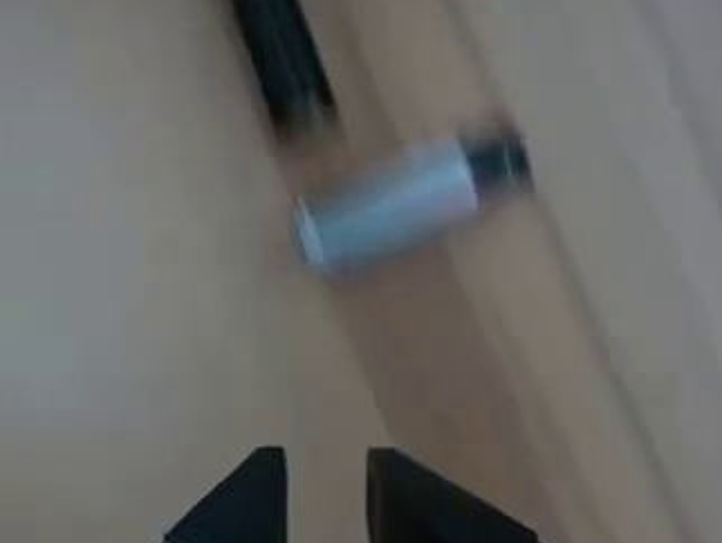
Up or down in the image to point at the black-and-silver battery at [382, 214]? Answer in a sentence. In the wrist camera frame, the gripper points at the black-and-silver battery at [382, 214] by going up.
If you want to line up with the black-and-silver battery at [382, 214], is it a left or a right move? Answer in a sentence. Aligning the TCP with the black-and-silver battery at [382, 214] requires a shift to the right.
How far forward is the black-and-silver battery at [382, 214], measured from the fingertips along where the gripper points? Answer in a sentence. The approach-axis offset between the TCP and the black-and-silver battery at [382, 214] is 1.9 in.
